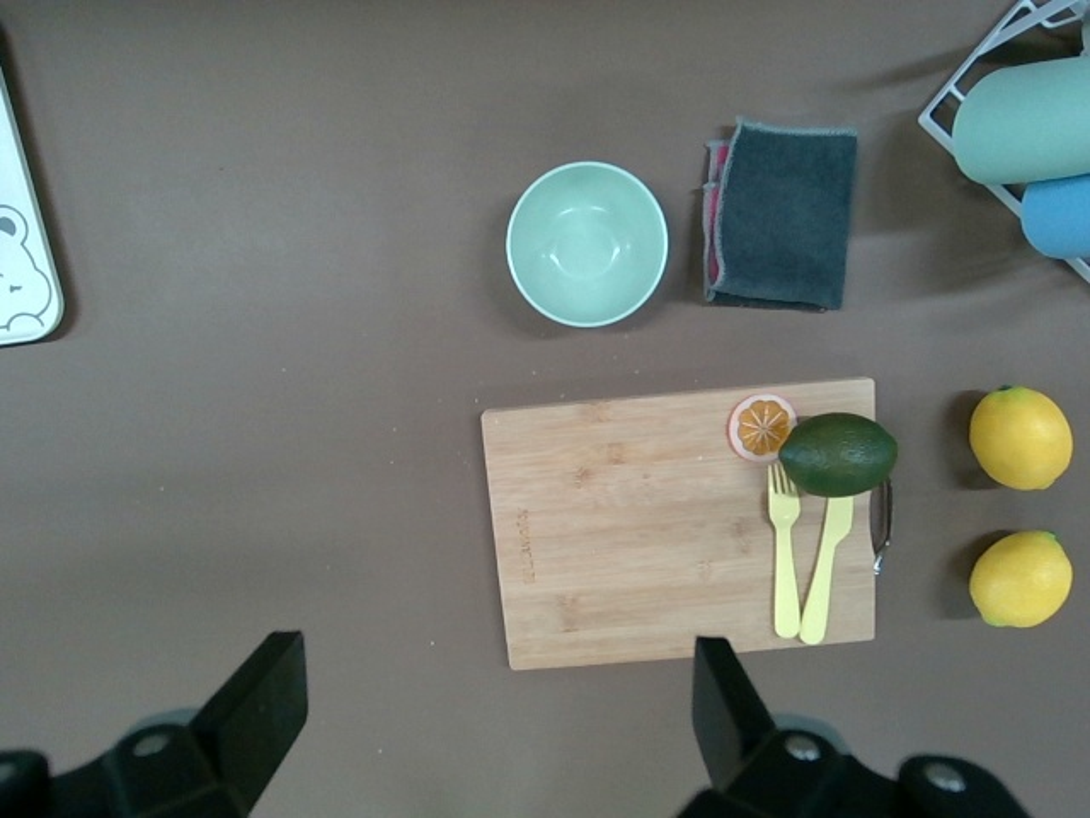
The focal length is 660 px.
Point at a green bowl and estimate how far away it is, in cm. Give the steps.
Location: (588, 225)
Opposite edges: (586, 162), (586, 326)
Size in the image = 326 − 162 = 164 px
Actual size ≈ 12.1 cm
Depth = focal length × actual size / size in the image = 660 × 12.1 / 164 = 48.7 cm
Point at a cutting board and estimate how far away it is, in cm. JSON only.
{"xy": [634, 529], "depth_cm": 57.0}
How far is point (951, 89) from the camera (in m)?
0.507
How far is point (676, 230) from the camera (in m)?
0.540
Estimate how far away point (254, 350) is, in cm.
56.1
